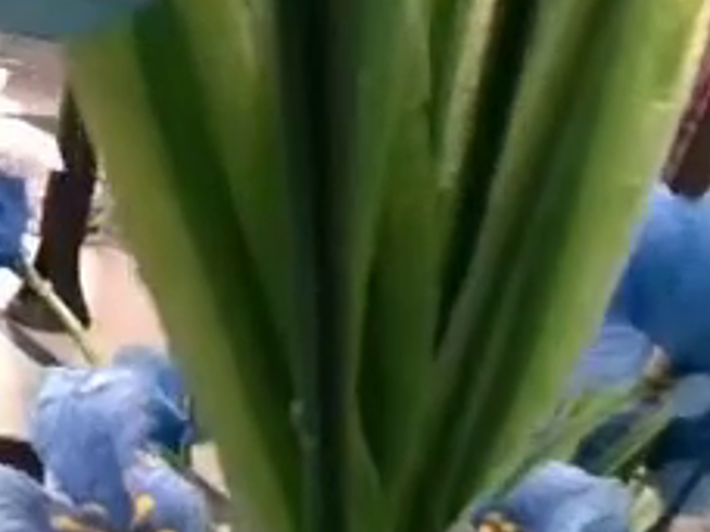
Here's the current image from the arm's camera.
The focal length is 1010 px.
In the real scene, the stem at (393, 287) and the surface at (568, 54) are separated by 20 millimetres, point to point.
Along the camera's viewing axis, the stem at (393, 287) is 75 millimetres out.
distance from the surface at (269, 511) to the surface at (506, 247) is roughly 27 millimetres
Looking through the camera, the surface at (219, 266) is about 72 millimetres away.
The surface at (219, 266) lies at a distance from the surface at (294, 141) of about 10 millimetres.
